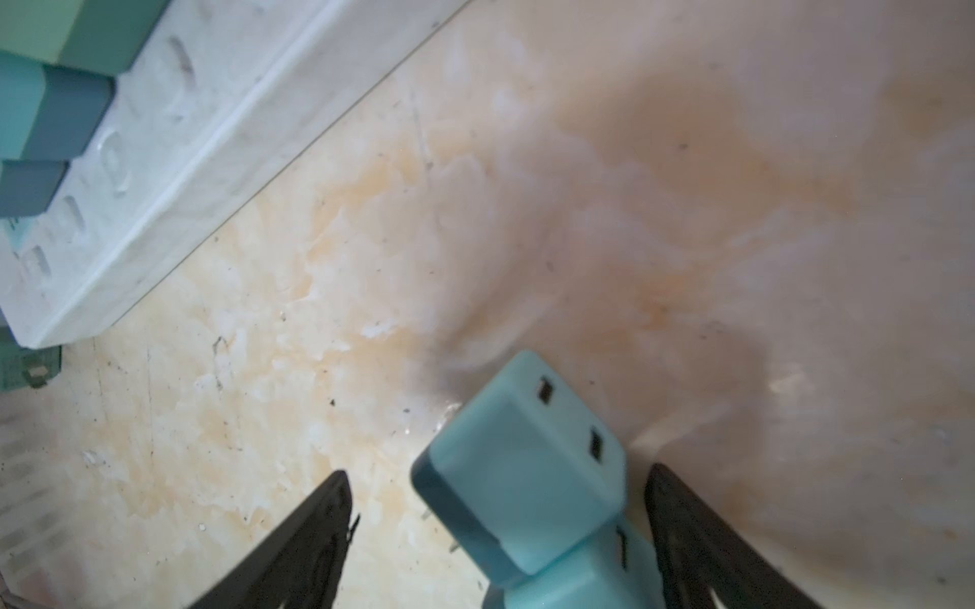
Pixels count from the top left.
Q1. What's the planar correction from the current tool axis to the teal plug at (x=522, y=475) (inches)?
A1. right: 0.3, then up: 0.6

